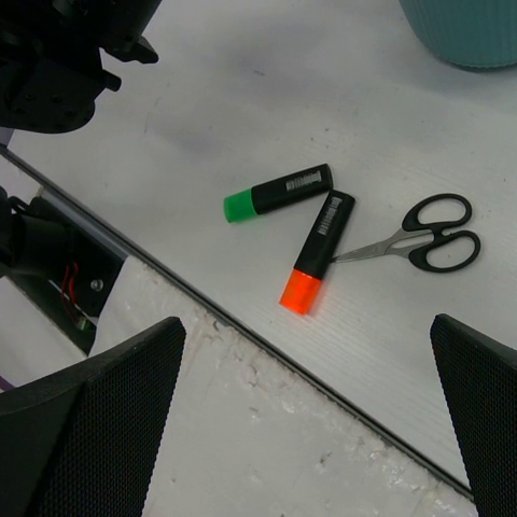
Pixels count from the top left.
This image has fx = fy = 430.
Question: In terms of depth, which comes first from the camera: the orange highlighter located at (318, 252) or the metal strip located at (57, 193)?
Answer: the orange highlighter

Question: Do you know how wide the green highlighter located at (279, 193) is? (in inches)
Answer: 1in

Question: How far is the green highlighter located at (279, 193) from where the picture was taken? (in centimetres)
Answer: 37cm

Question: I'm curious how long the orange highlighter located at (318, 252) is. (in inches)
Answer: 4in

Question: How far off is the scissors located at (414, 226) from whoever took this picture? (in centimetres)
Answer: 32cm

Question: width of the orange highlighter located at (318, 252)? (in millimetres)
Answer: 25mm

